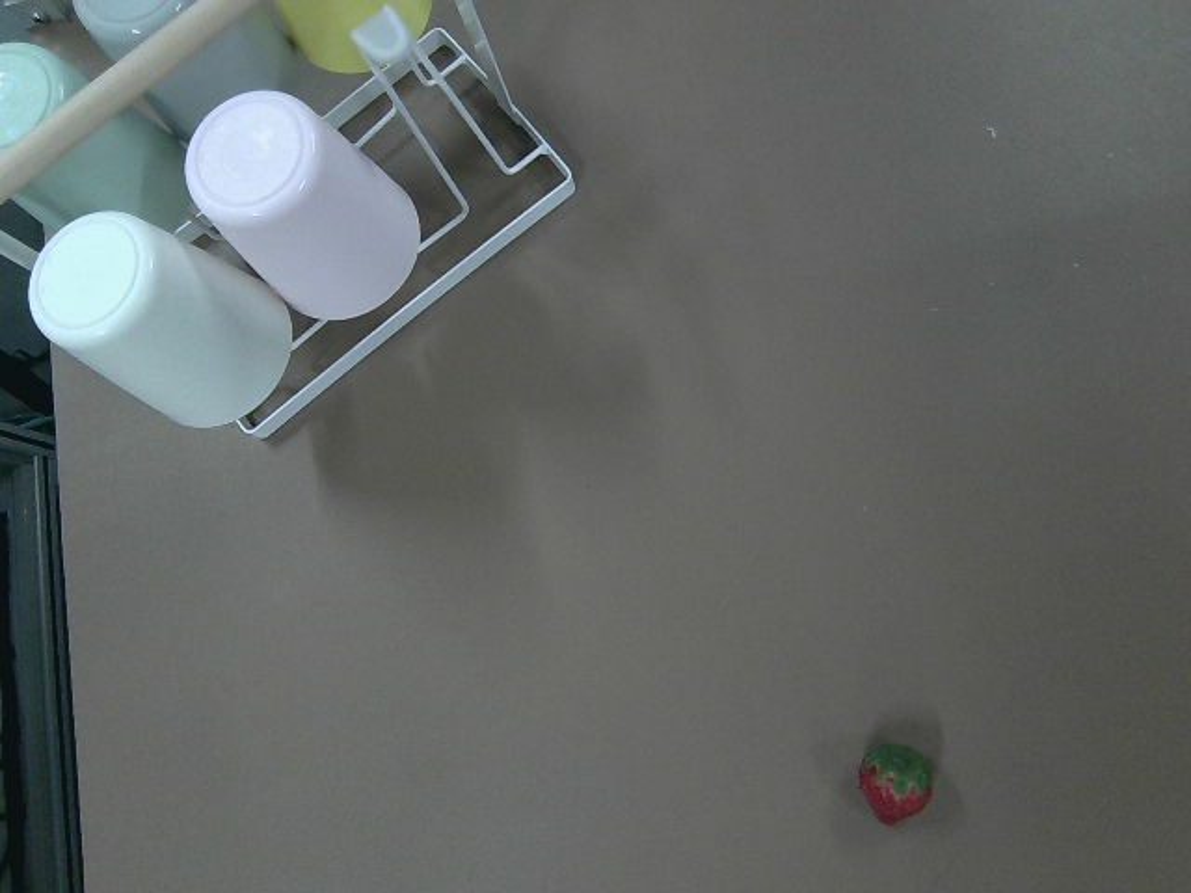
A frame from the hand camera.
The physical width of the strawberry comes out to 32 millimetres.
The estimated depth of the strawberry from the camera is 378 millimetres.
